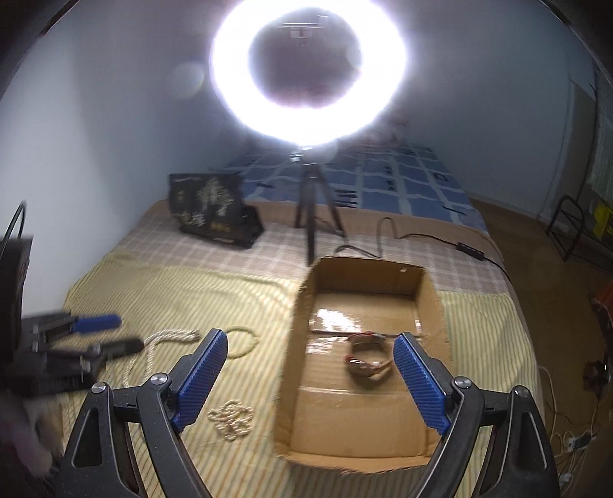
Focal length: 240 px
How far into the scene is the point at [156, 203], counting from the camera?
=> 62.6 centimetres.
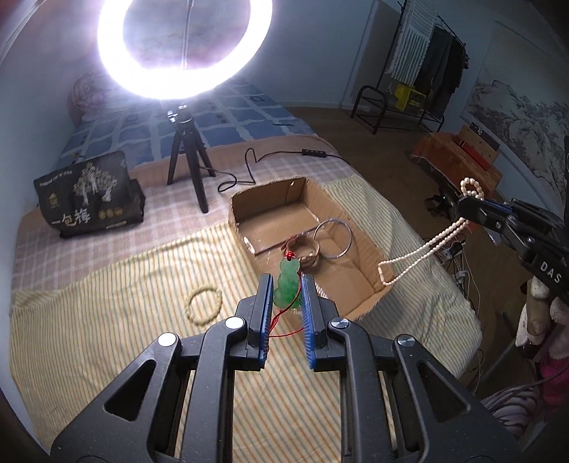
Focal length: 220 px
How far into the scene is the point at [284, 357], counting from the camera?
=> 26.3 centimetres.
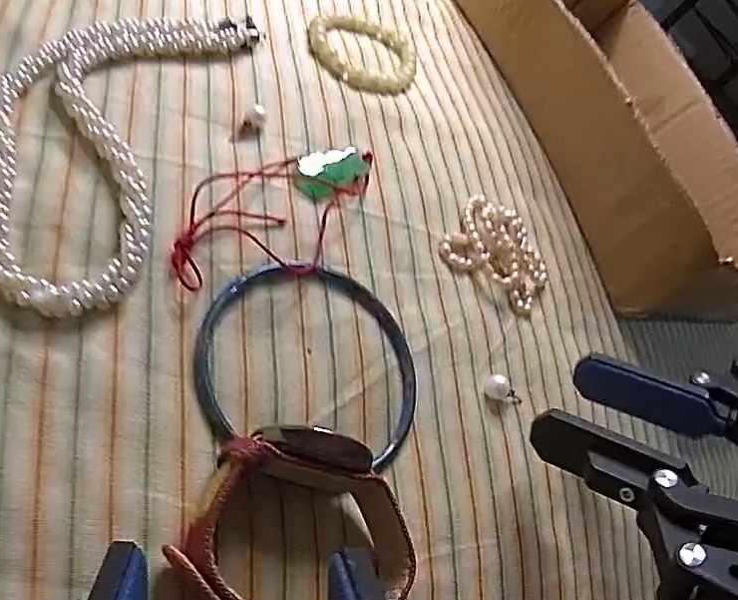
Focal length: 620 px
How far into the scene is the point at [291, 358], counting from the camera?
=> 18.1 centimetres.
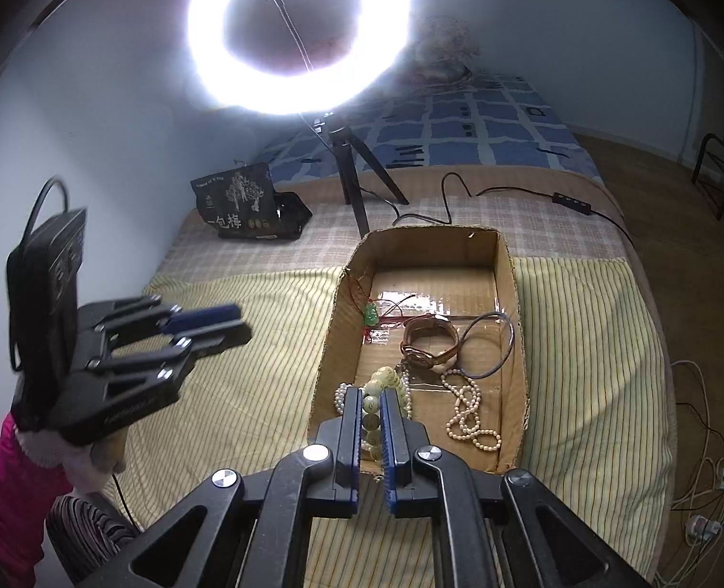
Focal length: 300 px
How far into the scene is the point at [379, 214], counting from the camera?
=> 48.0 centimetres.
